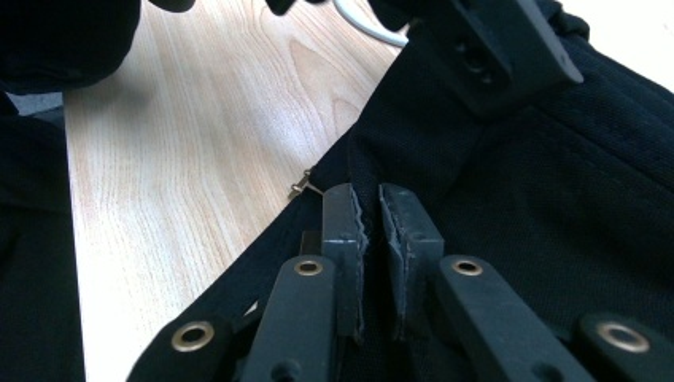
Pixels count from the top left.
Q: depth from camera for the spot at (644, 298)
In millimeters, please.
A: It's 113 millimeters away.
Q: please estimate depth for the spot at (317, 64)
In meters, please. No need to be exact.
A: About 0.20 meters.
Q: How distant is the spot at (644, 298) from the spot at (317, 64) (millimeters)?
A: 179 millimeters
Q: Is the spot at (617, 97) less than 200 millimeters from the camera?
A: yes
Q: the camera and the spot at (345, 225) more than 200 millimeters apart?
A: no
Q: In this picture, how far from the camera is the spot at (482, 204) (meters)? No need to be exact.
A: Approximately 0.14 meters.
